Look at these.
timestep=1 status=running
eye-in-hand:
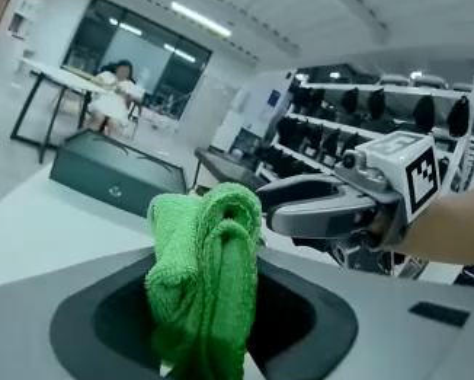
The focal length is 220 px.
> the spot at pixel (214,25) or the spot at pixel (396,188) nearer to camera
The spot at pixel (396,188)
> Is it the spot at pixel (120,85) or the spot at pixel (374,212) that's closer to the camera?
The spot at pixel (374,212)
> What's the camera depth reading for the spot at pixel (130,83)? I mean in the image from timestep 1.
2.41 metres
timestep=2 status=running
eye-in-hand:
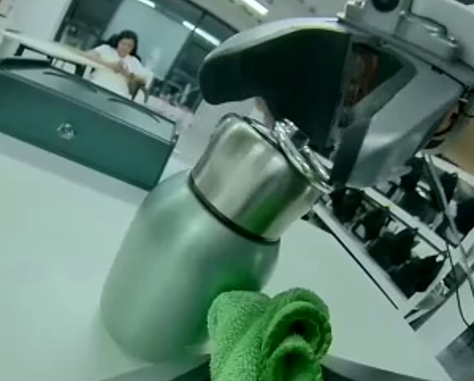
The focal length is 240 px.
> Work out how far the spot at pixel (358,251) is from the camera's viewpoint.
1.64 metres
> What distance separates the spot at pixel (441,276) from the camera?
0.97 metres
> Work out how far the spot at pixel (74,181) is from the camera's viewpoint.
0.24 metres
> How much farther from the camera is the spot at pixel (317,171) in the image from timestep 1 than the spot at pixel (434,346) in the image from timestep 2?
1.00 metres
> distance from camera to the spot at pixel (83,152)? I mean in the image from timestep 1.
0.31 metres
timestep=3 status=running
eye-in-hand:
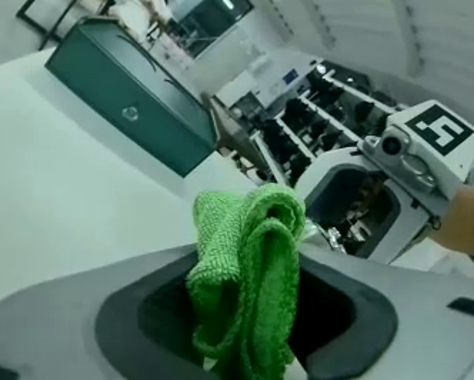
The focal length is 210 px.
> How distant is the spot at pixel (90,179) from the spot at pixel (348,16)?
3.77 metres
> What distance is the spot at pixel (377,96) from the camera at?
1.88 metres
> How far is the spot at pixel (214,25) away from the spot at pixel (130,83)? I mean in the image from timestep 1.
2.11 metres
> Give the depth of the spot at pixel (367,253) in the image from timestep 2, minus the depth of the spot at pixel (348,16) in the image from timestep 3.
-0.74 metres
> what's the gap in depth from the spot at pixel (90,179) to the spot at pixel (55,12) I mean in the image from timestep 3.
1.13 metres
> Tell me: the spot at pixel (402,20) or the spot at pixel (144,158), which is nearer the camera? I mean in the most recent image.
The spot at pixel (144,158)
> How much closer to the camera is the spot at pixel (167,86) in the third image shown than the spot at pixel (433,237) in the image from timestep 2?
0.84 metres
